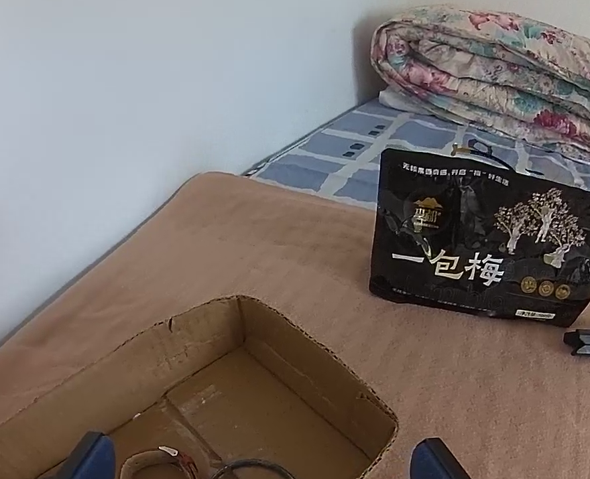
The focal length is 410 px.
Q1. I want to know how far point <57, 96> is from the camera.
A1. ~0.367 m

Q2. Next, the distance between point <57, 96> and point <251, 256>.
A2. ~0.283 m

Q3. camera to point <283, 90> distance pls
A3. ~0.765 m

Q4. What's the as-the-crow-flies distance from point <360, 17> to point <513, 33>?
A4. ~0.399 m

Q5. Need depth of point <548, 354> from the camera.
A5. ~0.344 m

